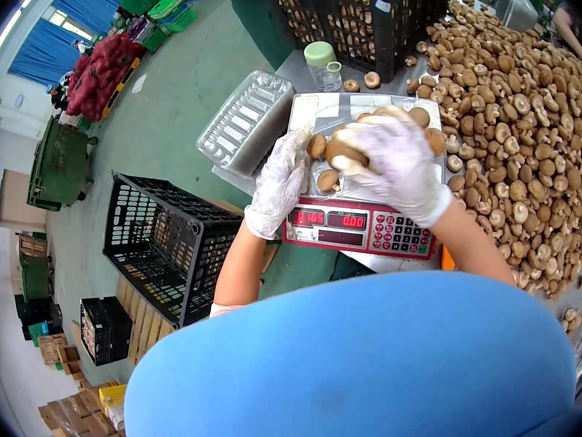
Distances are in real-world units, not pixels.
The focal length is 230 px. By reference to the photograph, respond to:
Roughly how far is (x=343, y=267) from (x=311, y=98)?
1.296ft

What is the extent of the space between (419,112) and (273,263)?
1123 mm

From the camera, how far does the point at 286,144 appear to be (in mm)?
321

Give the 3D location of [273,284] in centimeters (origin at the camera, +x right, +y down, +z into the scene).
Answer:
(-10.5, 39.2, 131.6)

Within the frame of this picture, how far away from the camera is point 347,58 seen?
1.594ft

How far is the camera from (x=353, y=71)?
499 mm

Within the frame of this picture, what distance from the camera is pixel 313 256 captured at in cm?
127.1

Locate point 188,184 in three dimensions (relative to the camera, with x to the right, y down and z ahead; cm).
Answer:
(-75.6, -25.3, 155.2)

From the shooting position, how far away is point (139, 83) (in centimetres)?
206.2

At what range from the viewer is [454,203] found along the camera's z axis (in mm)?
227

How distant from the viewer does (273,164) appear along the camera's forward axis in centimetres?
32.3

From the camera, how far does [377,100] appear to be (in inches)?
14.45

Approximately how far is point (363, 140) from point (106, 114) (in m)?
3.66

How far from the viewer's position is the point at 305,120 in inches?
16.01

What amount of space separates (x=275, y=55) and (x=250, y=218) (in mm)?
684

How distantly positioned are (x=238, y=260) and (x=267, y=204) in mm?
102

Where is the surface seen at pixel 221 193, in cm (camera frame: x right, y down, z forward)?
(-45.3, -16.6, 144.3)

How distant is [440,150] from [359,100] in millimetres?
177
